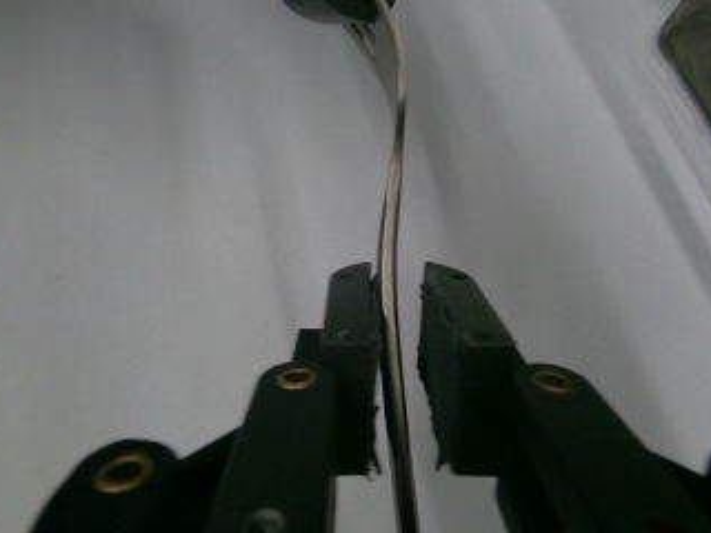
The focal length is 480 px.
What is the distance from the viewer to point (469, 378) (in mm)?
72

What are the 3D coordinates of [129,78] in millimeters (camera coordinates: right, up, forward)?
(-82, 68, 173)

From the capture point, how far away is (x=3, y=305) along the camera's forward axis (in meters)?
0.144

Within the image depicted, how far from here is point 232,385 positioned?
138 mm

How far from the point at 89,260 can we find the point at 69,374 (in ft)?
0.115

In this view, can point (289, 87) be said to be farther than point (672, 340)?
Yes

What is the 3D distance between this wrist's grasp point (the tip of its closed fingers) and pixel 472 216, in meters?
0.060

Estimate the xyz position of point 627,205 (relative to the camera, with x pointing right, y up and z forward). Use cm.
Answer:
(9.0, 2.0, 16.1)

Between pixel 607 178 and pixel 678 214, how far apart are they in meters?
0.025

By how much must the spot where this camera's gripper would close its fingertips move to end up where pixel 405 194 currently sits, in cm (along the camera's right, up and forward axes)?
(0.9, 3.0, 4.8)

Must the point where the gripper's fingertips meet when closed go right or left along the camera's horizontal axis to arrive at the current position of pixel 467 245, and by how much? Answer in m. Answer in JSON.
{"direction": "right", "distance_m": 0.029}

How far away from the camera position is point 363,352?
0.070 m

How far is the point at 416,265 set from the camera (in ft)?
0.499

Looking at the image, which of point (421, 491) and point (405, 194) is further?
point (405, 194)

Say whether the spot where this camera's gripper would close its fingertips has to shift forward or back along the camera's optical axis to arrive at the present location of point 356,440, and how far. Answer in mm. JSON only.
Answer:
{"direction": "back", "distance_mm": 44}

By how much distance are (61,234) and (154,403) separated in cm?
6.4

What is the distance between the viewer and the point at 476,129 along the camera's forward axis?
0.169m

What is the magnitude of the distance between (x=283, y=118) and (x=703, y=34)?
14.7cm

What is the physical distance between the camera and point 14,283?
0.146 metres

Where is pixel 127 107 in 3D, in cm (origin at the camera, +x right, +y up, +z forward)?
(-8.0, 5.6, 16.9)

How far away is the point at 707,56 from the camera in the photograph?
16.6 centimetres

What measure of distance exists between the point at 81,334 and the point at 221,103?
3.53 inches

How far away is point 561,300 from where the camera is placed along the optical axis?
0.490ft

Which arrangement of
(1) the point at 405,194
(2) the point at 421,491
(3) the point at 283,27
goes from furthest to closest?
1. (3) the point at 283,27
2. (1) the point at 405,194
3. (2) the point at 421,491

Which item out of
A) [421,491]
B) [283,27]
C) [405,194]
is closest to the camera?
[421,491]

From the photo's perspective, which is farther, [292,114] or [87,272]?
[292,114]

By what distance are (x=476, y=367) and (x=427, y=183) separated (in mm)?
100
